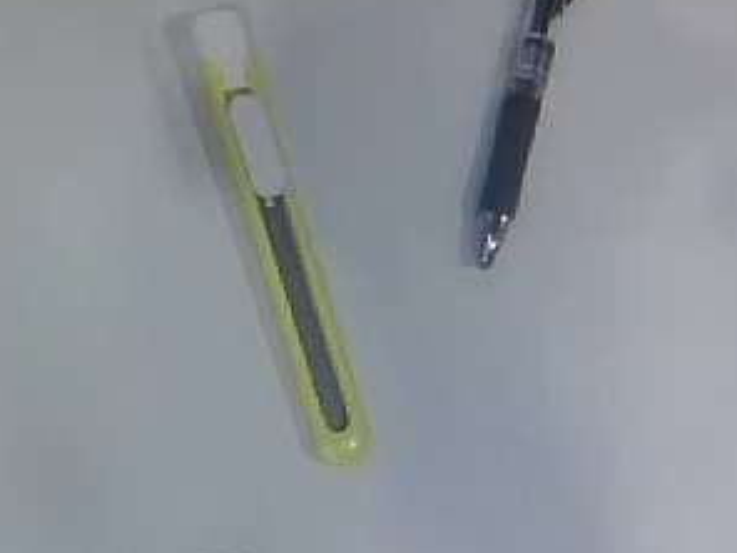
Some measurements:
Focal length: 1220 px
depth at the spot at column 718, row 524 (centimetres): 37
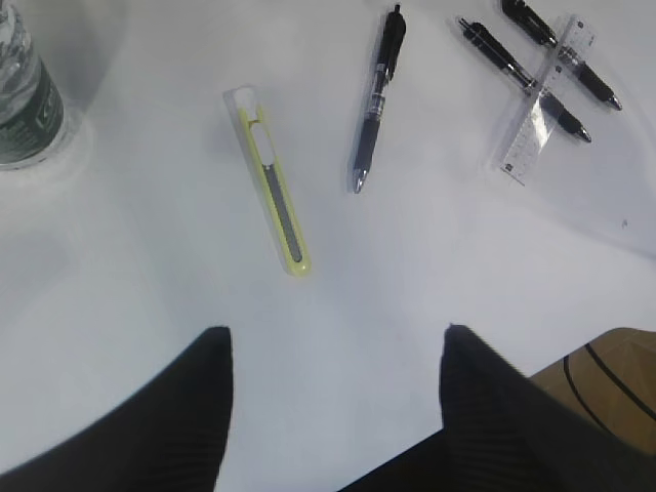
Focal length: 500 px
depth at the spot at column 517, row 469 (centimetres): 8
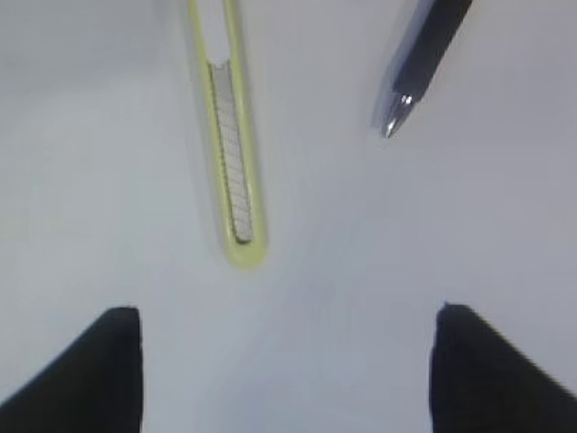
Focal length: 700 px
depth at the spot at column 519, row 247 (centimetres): 27
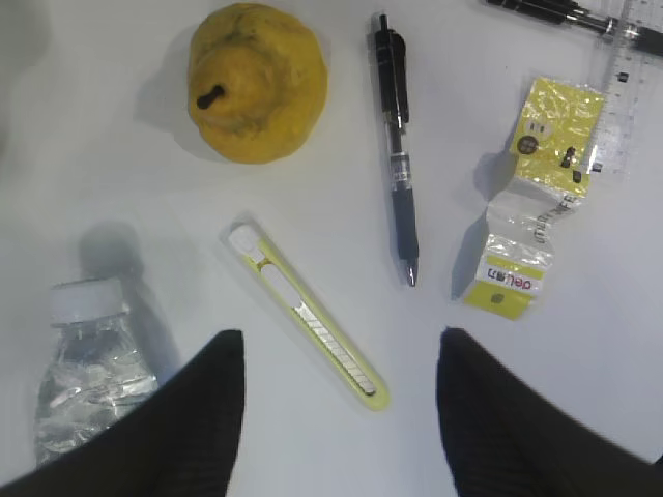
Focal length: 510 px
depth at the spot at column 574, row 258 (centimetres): 29
